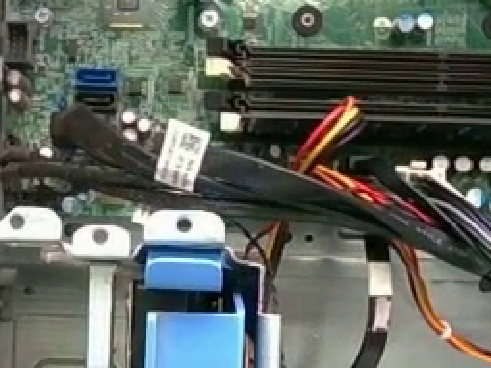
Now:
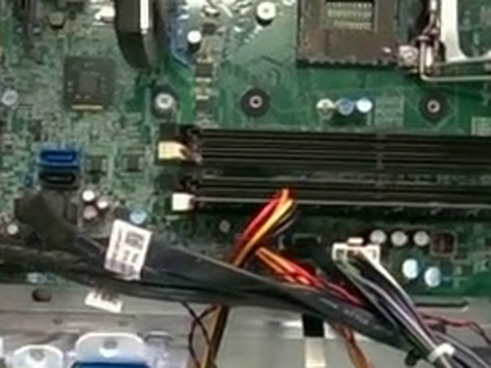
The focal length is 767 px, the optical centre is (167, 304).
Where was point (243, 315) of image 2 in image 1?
[293, 248]
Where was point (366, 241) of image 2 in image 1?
[430, 165]
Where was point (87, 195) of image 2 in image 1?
[127, 117]
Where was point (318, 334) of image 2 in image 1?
[383, 258]
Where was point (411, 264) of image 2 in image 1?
[475, 194]
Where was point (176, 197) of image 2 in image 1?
[224, 116]
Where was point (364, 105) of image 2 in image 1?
[425, 21]
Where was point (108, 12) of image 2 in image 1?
out of view
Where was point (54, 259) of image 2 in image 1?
[99, 172]
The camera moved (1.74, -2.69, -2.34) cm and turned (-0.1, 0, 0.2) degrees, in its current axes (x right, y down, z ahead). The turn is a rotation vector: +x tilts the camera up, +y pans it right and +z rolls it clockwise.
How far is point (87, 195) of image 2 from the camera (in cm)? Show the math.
Match in image 1: (127, 117)
Lens distortion: small
With the camera's turn undone = (127, 117) rotated by (0.1, 0, -0.2) degrees = (126, 116)
Disparity in y = 116 - 195 = -79 px
Pixels from centre = 116 - 304 = -188 px
Depth = (focal length * move down - pixels from centre * move ahead) / disparity = (767 * (-2.69) - (-188) * (-2.34)) / (-79) = (-2063.23 - 439.92) / (-79) = -2503.15 / (-79) = 31.7 cm
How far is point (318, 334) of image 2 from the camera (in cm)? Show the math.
Match in image 1: (383, 258)
Lens distortion: small
With the camera's turn undone = (383, 258) rotated by (0.1, 0, -0.2) degrees = (383, 256)
Disparity in y = 256 - 334 = -78 px
Pixels from centre = 256 - 304 = -48 px
Depth = (focal length * move down - pixels from centre * move ahead) / disparity = (767 * (-2.69) - (-48) * (-2.34)) / (-78) = (-2063.23 - 112.32) / (-78) = -2175.55 / (-78) = 27.9 cm
